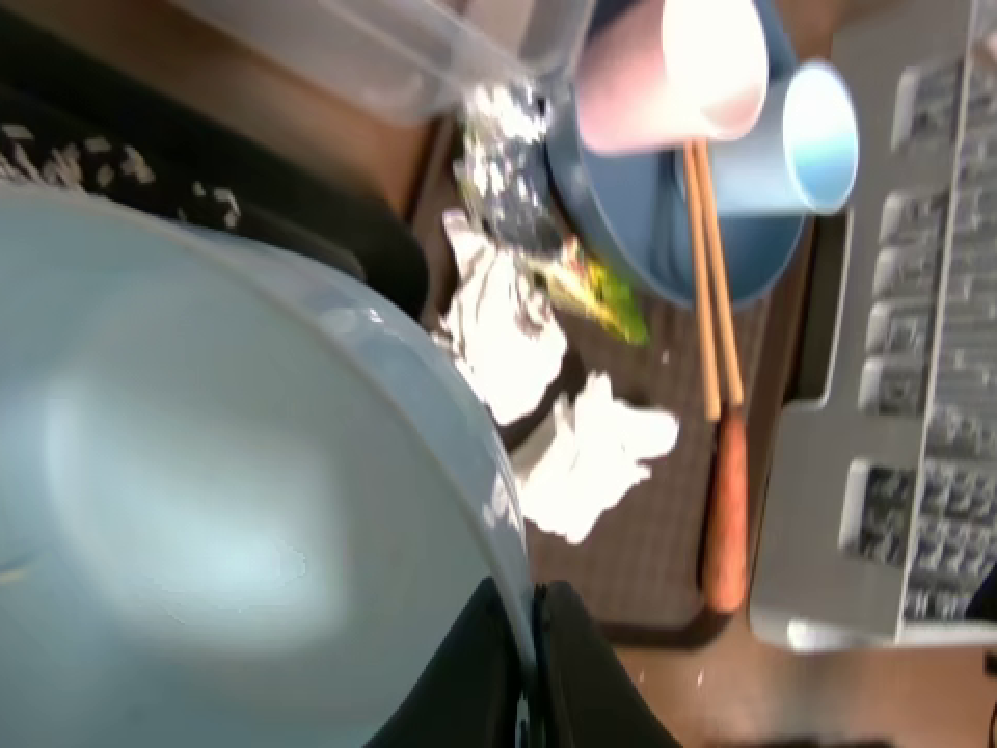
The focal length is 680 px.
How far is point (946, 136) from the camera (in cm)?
45.5
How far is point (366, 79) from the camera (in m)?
0.266
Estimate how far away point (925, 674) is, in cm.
66.6
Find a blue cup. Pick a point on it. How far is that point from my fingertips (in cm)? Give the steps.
Where the fingertips would meet: at (515, 614), depth ≈ 9.5 cm
Blue cup: at (782, 169), depth ≈ 34.9 cm
Ahead = object depth − fingertip depth = 34.9 − 9.5 = 25.4 cm
Right of the fingertips ≈ 13.6 cm
Down from the fingertips ≈ -14.1 cm
Straight-line distance = √(ahead² + right² + down²) = √(25.4² + 13.6² + (-14.1)²) = 32.1 cm
